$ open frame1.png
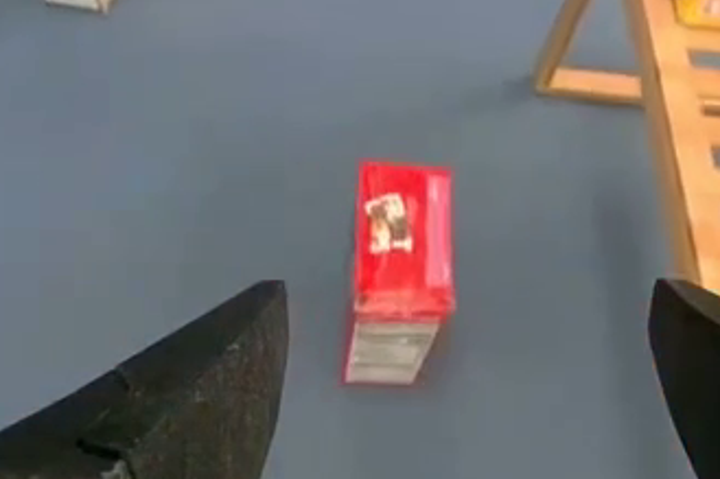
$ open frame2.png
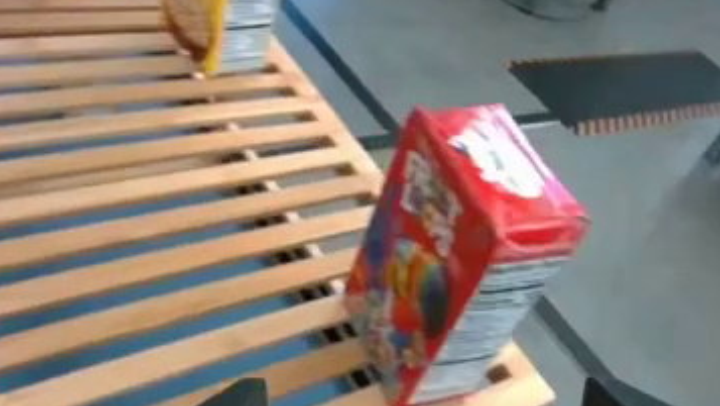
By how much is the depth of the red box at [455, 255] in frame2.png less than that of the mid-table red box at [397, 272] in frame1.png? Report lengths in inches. 2.0 in
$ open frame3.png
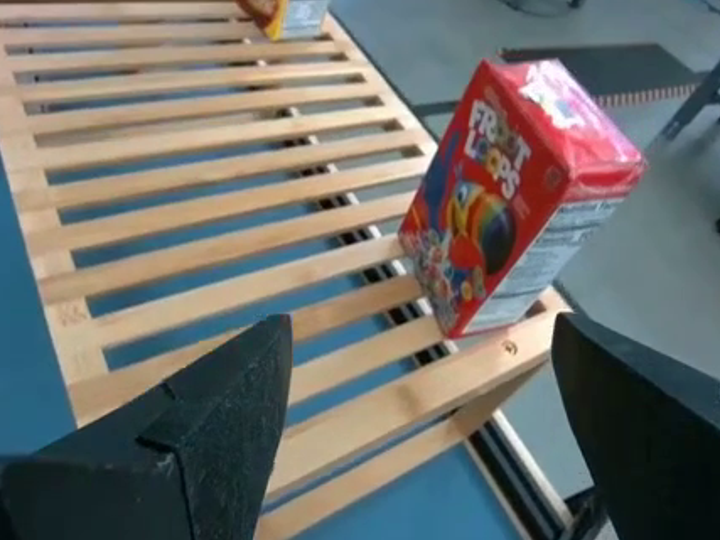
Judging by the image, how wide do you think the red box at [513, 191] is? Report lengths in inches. Approximately 3.2 in
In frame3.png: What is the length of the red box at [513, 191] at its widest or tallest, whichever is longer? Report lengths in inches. Approximately 4.9 in
